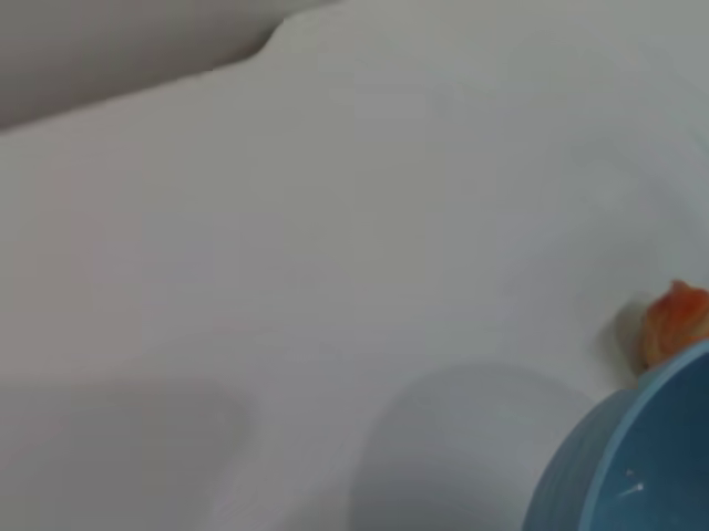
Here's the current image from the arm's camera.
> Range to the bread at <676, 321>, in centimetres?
30.8
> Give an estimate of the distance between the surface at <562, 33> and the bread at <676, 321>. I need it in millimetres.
260
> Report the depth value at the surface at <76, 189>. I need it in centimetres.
29.3
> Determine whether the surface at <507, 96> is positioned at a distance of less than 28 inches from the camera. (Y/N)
Y.
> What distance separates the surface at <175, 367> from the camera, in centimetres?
26.0
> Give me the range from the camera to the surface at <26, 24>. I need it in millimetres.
298
